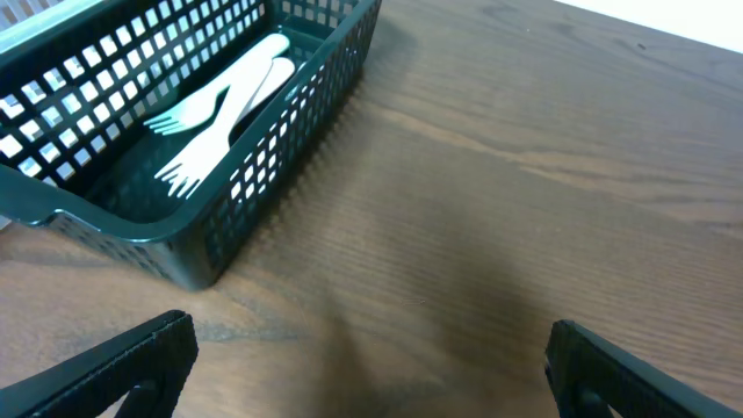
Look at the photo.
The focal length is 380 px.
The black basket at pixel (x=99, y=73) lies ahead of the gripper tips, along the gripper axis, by 6 in.
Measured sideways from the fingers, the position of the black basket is 6 in to the left.
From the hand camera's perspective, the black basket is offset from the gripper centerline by 2 in up.
